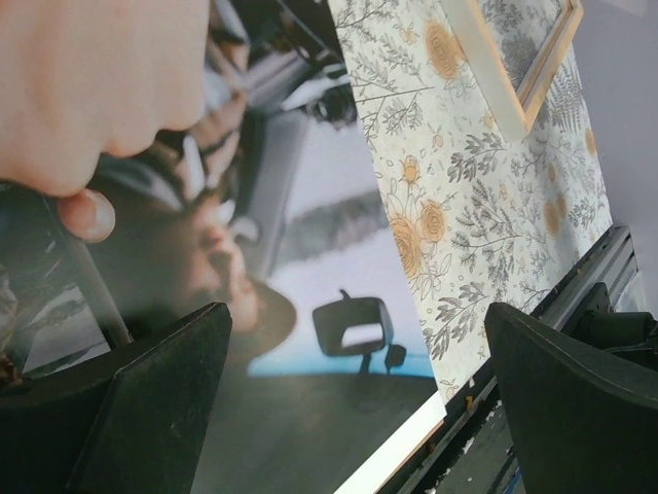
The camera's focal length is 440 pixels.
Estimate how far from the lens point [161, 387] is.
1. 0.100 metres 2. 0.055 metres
1. 0.100 metres
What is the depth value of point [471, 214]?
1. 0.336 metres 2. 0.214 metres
1. 0.336 metres
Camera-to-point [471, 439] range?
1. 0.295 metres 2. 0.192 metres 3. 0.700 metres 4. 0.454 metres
1. 0.295 metres
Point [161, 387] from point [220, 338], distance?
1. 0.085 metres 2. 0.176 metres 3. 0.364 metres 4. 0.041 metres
4. 0.041 metres
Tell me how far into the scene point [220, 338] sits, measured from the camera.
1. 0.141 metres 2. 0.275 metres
1. 0.141 metres
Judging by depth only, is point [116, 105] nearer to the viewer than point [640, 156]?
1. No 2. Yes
2. Yes
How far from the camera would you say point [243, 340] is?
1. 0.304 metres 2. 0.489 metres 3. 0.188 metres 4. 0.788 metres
3. 0.188 metres
